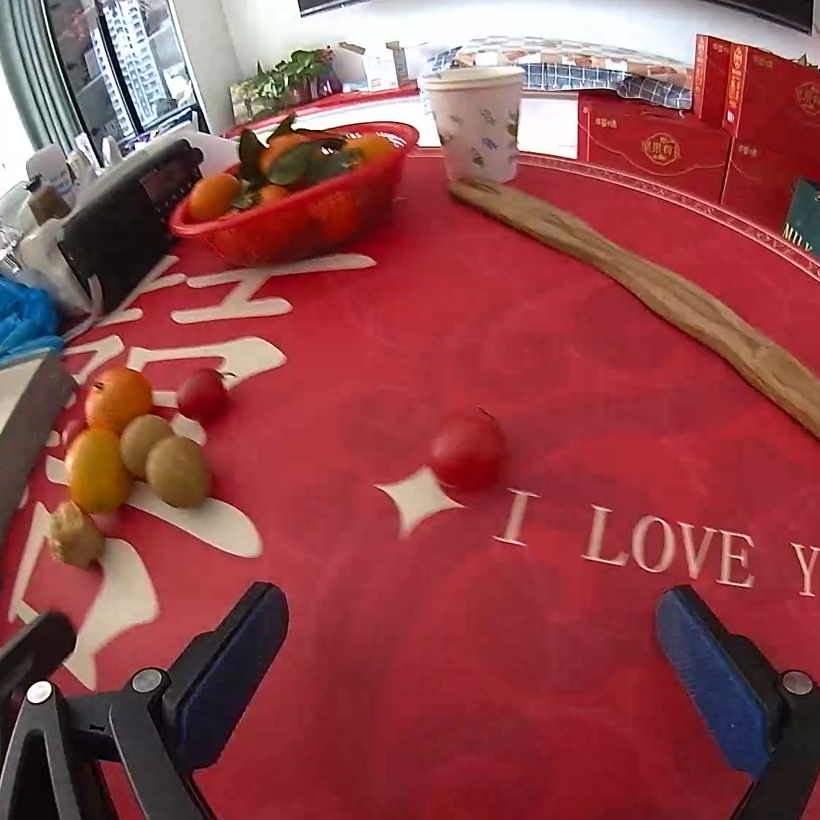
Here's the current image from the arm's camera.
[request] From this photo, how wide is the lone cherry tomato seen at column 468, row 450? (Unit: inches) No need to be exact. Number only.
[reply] 1
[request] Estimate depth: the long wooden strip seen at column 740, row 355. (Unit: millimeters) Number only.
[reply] 153
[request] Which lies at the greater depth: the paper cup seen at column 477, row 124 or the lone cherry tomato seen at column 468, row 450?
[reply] paper cup
